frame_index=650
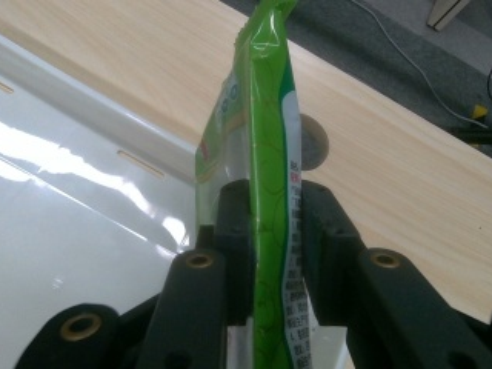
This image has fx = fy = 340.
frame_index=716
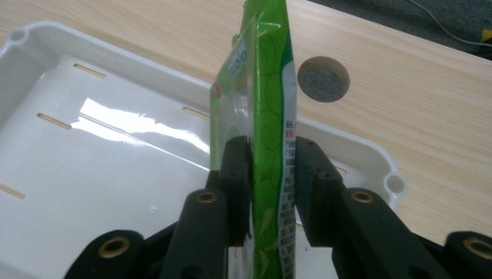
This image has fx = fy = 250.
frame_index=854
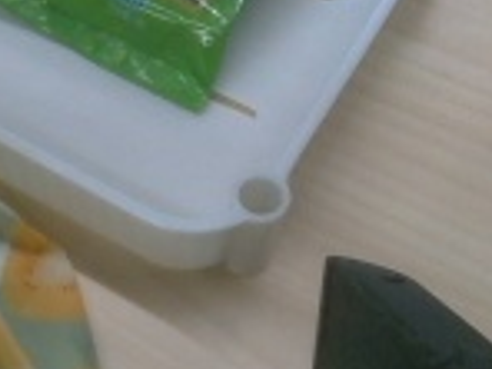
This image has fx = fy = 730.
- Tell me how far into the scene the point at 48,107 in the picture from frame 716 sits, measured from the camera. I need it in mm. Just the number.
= 220
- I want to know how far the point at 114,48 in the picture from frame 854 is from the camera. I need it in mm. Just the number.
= 274
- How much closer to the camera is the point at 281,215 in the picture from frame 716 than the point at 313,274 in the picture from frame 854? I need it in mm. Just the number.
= 160
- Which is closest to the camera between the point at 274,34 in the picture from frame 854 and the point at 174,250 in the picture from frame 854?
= point at 174,250 in the picture from frame 854
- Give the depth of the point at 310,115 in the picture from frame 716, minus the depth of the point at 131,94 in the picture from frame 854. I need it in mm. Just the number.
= -45
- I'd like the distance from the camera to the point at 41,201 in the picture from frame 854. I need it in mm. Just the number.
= 245
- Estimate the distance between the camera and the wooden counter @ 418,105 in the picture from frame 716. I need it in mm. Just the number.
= 229
